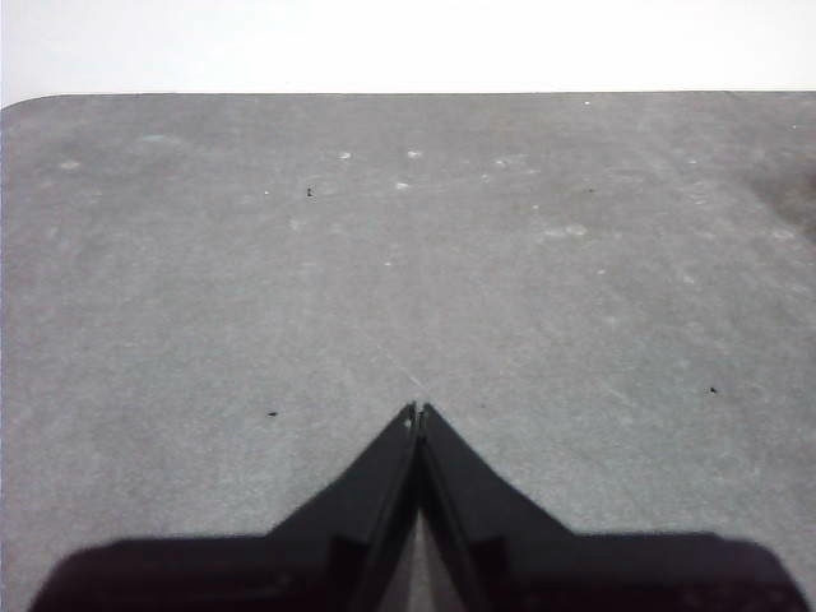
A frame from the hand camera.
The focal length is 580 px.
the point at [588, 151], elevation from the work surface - 0.0 cm
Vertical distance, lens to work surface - 20.2 cm
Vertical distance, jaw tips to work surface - 10.3 cm
